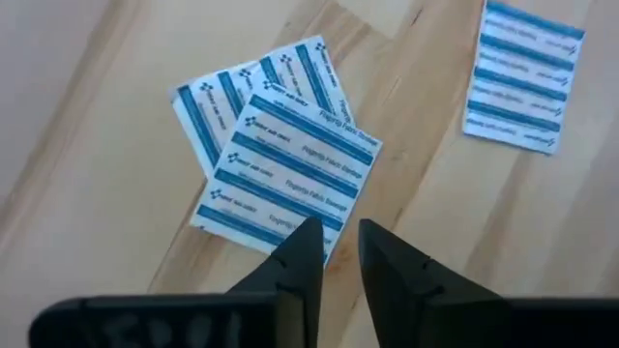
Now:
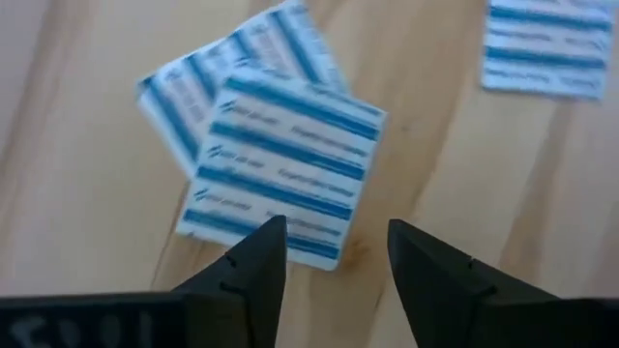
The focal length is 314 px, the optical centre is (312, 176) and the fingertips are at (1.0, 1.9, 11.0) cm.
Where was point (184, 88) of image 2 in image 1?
[213, 99]
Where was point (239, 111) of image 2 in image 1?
[259, 126]
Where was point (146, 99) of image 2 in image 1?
[178, 104]
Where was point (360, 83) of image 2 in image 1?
[362, 116]
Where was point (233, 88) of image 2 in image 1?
[256, 106]
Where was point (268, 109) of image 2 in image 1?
[284, 128]
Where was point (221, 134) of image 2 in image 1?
[241, 144]
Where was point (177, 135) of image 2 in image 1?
[202, 139]
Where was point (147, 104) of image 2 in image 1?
[179, 109]
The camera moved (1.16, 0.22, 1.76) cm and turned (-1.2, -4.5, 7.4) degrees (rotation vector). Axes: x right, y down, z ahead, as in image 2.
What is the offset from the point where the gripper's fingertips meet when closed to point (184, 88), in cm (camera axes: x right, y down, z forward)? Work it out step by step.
In image 1: (213, 99)
Lens distortion: small
Without the rotation = (213, 99) rotated by (1.2, 4.5, -7.4) degrees = (230, 105)
Parallax in x = 230 - 184 = 46 px
Pixels from centre = 230 - 312 = -82 px
Depth = (focal length * move right - pixels from centre * move ahead) / parallax = (314 * 1.16 - (-82) * 1.76) / 46 = (364.24 - (-144.32)) / 46 = 508.56 / 46 = 11.1 cm
Right of the camera = (x - centre x) * depth / focal length = (184 - 312) * 11.1 / 314 = -4.5 cm
Down from the camera = (y - centre y) * depth / focal length = (88 - 176) * 11.1 / 314 = -3.1 cm
Offset = (right, down, depth) - fingertips = (-4.5, -3.1, 11.1) - (1.0, 1.9, 11.0) = (-5.5, -5.0, 0.1) cm
Would the fingertips close on that exact spot? no
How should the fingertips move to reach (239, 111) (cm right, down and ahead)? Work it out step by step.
In image 1: (259, 126)
Lens distortion: small
Without the rotation = (259, 126) rotated by (1.2, 4.5, -7.4) degrees = (278, 125)
Parallax in x = 278 - 239 = 39 px
Pixels from centre = 278 - 312 = -34 px
Depth = (focal length * move right - pixels from centre * move ahead) / parallax = (314 * 1.16 - (-34) * 1.76) / 39 = (364.24 - (-59.84)) / 39 = 424.08 / 39 = 10.9 cm
Right of the camera = (x - centre x) * depth / focal length = (239 - 312) * 10.9 / 314 = -2.5 cm
Down from the camera = (y - centre y) * depth / focal length = (111 - 176) * 10.9 / 314 = -2.3 cm
Offset = (right, down, depth) - fingertips = (-2.5, -2.3, 10.9) - (1.0, 1.9, 11.0) = (-3.5, -4.2, -0.1) cm
Would the fingertips close on that exact spot? no
